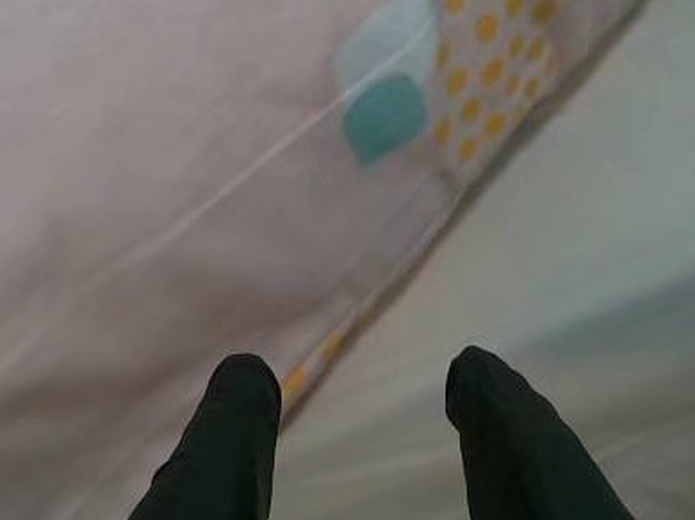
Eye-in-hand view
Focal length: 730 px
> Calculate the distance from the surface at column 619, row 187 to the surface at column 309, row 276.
About 11.6 centimetres apart.
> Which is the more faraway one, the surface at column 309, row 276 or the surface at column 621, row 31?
I'd go with the surface at column 621, row 31.
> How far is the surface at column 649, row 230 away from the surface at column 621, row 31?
Roughly 9.1 centimetres in a straight line.
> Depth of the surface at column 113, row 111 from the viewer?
Around 15.3 centimetres.
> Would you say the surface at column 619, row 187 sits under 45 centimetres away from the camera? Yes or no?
Yes
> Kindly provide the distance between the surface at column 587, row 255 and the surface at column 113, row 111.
roughly 15.4 centimetres
